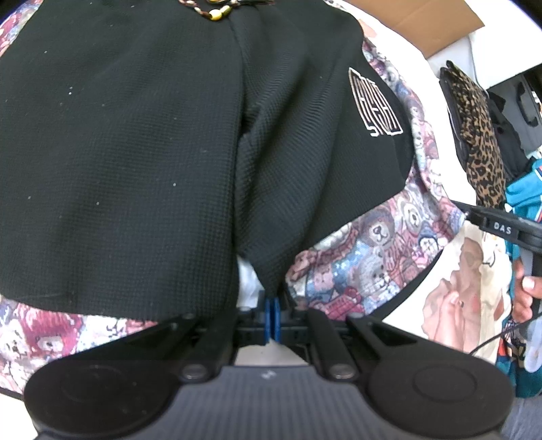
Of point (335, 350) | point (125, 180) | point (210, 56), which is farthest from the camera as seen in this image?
point (210, 56)

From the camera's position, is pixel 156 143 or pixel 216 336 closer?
pixel 216 336

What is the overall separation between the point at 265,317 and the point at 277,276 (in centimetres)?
3.7

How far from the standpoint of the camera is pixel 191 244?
0.126m

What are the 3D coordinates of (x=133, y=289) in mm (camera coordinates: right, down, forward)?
(-69, 24, 116)

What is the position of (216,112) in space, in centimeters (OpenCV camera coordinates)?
(-3.2, -8.0, 13.9)

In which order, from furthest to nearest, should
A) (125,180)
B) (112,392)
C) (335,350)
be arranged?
(125,180) → (335,350) → (112,392)

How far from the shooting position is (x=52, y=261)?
104mm

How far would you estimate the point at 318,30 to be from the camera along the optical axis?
0.679 feet

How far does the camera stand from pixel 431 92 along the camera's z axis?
0.319m

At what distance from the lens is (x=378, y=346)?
71 mm

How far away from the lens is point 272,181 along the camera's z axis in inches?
5.88

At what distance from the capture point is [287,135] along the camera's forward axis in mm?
154

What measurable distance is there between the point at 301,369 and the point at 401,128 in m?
0.278

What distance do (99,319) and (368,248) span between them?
0.608 ft

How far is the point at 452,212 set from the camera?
0.210 m

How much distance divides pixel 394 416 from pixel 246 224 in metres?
0.120

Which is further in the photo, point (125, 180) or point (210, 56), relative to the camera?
point (210, 56)

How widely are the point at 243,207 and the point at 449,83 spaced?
0.509 meters

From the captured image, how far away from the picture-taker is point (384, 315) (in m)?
0.188

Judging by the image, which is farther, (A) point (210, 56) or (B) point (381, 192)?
(B) point (381, 192)

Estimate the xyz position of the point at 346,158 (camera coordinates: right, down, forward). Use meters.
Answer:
(0.061, -0.065, 0.183)

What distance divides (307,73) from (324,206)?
0.369 ft
